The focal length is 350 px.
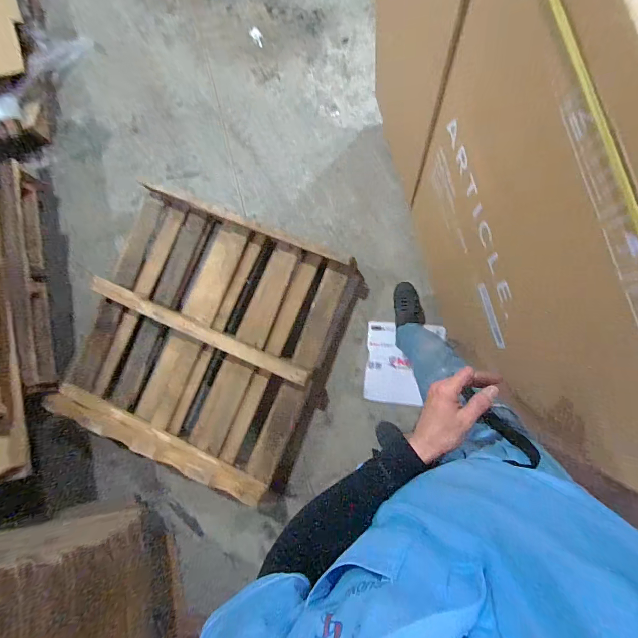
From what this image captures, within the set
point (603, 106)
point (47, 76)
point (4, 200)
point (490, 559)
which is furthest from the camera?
point (47, 76)

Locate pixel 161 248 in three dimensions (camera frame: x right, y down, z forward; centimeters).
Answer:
(-69.4, -31.2, 152.7)

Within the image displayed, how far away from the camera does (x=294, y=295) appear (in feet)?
4.68

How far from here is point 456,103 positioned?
0.69 metres

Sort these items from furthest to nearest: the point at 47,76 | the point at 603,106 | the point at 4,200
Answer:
the point at 47,76, the point at 4,200, the point at 603,106

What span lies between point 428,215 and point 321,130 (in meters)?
0.74

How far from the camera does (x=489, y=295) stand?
30.68 inches

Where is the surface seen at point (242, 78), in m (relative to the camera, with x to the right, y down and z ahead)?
(-0.357, -1.120, 1.620)

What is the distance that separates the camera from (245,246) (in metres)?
1.45

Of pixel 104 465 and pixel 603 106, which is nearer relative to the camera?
pixel 603 106

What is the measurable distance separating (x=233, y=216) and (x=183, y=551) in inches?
56.22

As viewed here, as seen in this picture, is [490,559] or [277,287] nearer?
[490,559]

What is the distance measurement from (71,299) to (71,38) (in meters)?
1.26

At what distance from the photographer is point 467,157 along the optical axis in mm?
700

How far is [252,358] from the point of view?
1.37 m

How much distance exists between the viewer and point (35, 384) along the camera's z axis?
145.4 cm

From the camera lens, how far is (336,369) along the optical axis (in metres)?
1.48

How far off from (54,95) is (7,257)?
2.848ft

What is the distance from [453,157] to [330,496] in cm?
73.9

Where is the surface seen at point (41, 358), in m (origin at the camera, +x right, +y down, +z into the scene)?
(-1.196, 0.170, 1.499)

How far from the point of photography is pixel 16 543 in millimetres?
1341

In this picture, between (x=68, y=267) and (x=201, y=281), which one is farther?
(x=68, y=267)

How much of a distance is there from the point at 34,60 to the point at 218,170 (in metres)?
1.00
